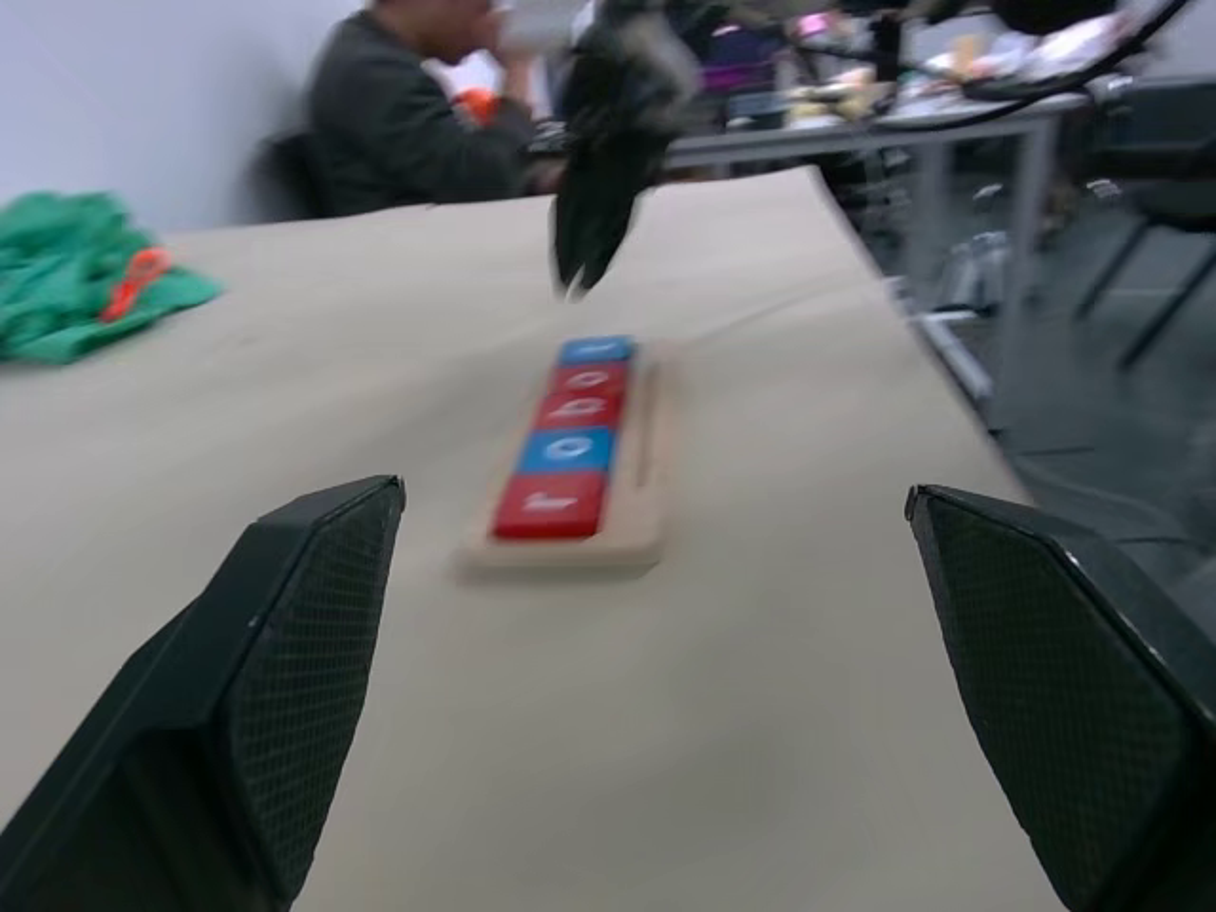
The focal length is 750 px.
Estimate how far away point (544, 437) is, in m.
0.26
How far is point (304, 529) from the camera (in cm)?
7.4
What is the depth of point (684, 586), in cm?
21.0
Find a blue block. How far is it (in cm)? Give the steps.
Position in the image: (580, 447)
Edge pixels: (522, 452), (612, 449)
Apparent span = sqrt((612 - 522)^2 + (452 - 449)^2) = 90 px
True span ≈ 3.1 cm
Depth = focal length * true span / apparent span = 750 * 3.1 / 90 = 25.8 cm
